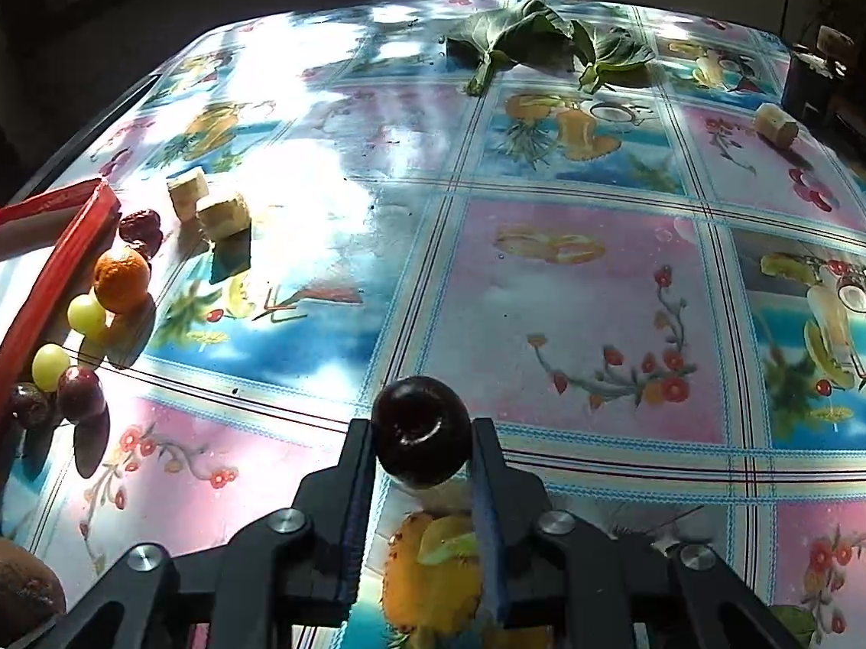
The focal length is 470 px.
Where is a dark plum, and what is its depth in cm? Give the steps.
Pixel: (421, 433)
Opposite edges: (418, 375), (424, 488)
Size in the image = √((424 - 418)² + (488 - 375)²) = 113 px
Actual size ≈ 2.9 cm
Depth = focal length × actual size / size in the image = 470 × 2.9 / 113 = 12.1 cm
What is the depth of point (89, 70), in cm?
135.4
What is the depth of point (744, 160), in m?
0.252
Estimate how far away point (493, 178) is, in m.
0.260
